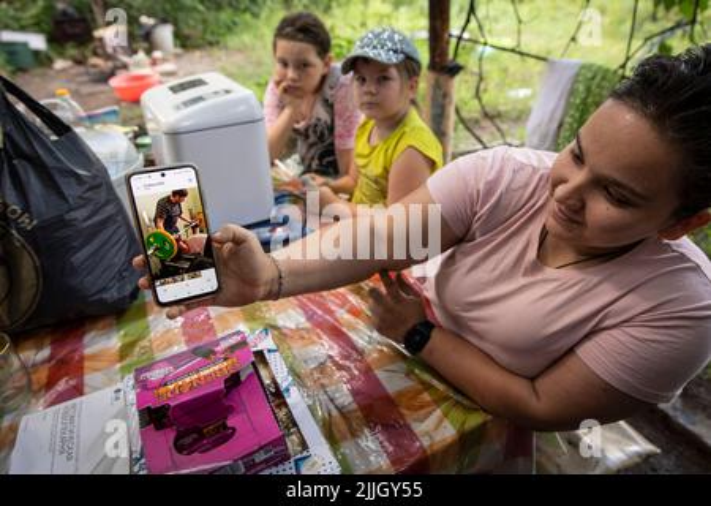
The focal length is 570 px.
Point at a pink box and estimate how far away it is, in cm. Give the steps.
Position in the image: (207, 411)
Edges: (135, 378), (288, 449)
Apparent size = √((288 - 135)² + (449 - 378)²) = 169 px
Actual size ≈ 20.2 cm
Distance = focal length · actual size / apparent size = 570 · 20.2 / 169 = 68.1 cm
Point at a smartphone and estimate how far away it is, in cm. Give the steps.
Position in the image: (174, 233)
Edges: (158, 168), (190, 299)
Apparent size = √((190 - 158)² + (299 - 168)²) = 135 px
Actual size ≈ 17.5 cm
Distance = focal length · actual size / apparent size = 570 · 17.5 / 135 = 73.9 cm
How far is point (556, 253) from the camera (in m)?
0.759
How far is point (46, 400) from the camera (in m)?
0.756
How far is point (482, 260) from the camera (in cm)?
79.9
